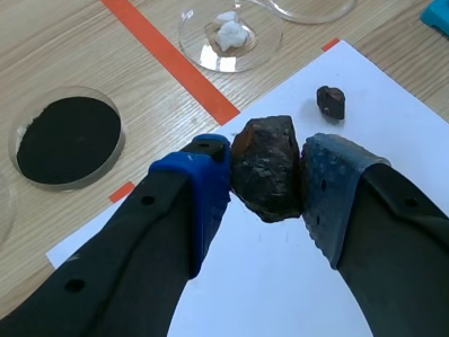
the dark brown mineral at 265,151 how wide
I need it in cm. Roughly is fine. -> 2 centimetres
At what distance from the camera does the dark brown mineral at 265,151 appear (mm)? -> 134 millimetres
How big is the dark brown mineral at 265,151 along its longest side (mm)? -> 33 millimetres
